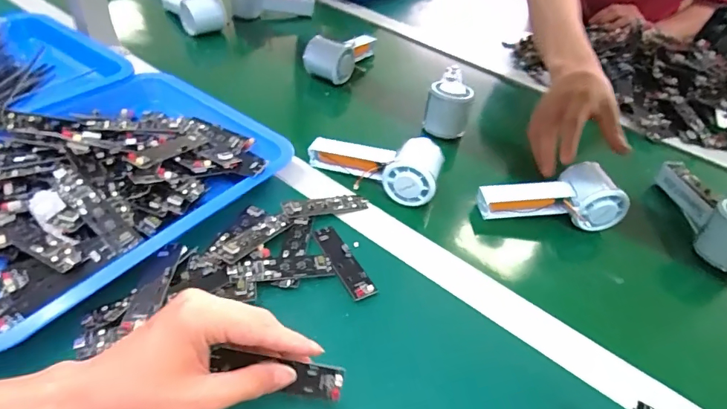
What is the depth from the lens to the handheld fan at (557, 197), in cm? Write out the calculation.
Edge pixels: (475, 197), (628, 197)
Actual span parallel to the image plane: about 16.8 cm
Span in the image = 628 - 475 = 153 px
Focal length: about 450 px
Depth = focal length * actual span / span in the image = 450 * 16.8 / 153 = 49.4 cm
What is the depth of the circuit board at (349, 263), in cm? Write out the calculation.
Edge pixels: (320, 228), (367, 297)
Actual span parallel to the image plane: about 7.9 cm
Span in the image = sqrt((367 - 320)^2 + (297 - 228)^2) = 83 px
Depth = focal length * actual span / span in the image = 450 * 7.9 / 83 = 42.8 cm
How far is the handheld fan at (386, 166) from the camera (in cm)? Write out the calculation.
Edge pixels: (309, 161), (444, 161)
Actual span parallel to the image plane: about 15.4 cm
Span in the image = 444 - 309 = 135 px
Depth = focal length * actual span / span in the image = 450 * 15.4 / 135 = 51.3 cm
